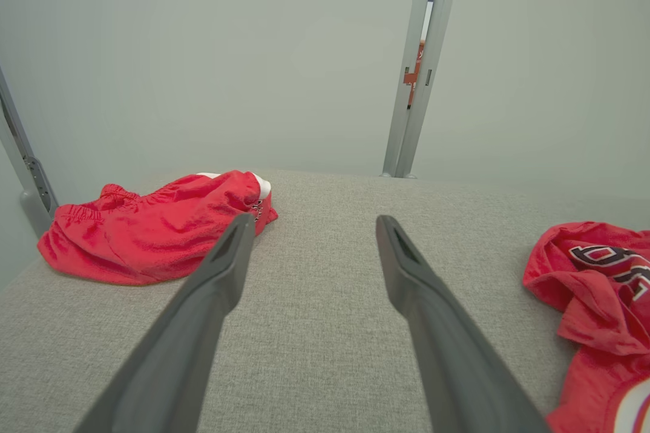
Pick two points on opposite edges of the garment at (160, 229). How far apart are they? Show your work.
Real span ≈ 24.6 cm
Edges: (38, 244), (277, 216)
Apparent span = sqrt((277 - 38)^2 + (244 - 216)^2) = 241 px
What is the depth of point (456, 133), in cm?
72.9
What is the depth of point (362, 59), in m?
0.657
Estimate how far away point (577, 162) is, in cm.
74.7
